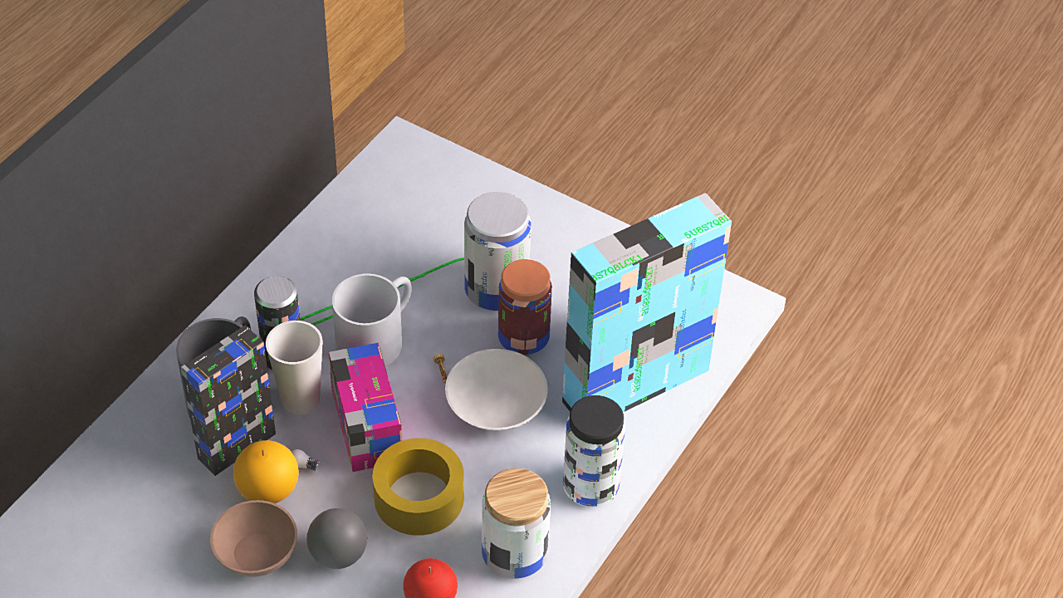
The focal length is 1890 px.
[request] What depth does the camera see the box located at (228, 399) at?
[reply] 7.3 feet
[request] What's the depth of the bowl located at (253, 537) in this frame?
[reply] 7.4 feet
[request] Give an estimate of the distance between the spot at pixel (705, 275) and the jar located at (594, 451).
[reply] 0.8 feet
[request] Camera distance of the jar located at (594, 451)?
[reply] 7.2 feet
[request] If I'm looking through this camera, how far away is the bolt located at (439, 361)?
[reply] 8.0 feet
[request] The spot at pixel (394, 203) vs the spot at pixel (229, 532): is the first one nearer the camera?
[reply] No
[request] What distance separates the box located at (228, 399) from the bowl located at (253, 537)?
[reply] 0.6 feet
[request] Is the spot at pixel (741, 560) or is the spot at pixel (372, 447) the farther one from the camera?
[reply] The spot at pixel (741, 560)
